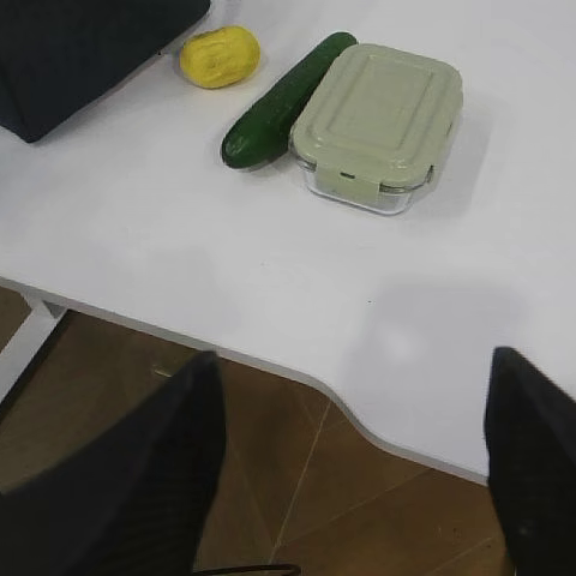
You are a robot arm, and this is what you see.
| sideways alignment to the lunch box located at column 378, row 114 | Right: 24 millimeters |
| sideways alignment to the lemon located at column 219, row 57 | Left: 103 millimeters |
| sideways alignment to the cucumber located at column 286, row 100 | Left: 45 millimeters |
